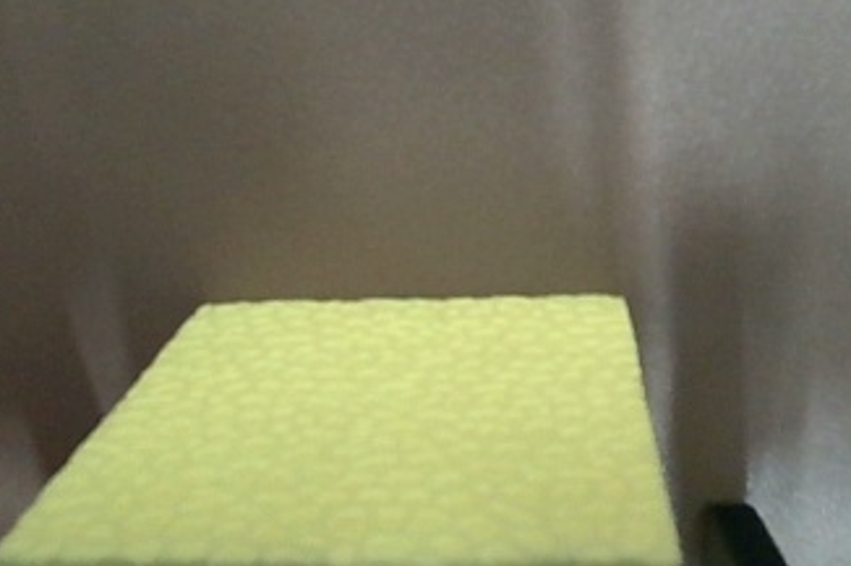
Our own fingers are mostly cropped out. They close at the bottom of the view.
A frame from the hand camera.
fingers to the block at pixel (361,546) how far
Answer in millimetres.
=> 81
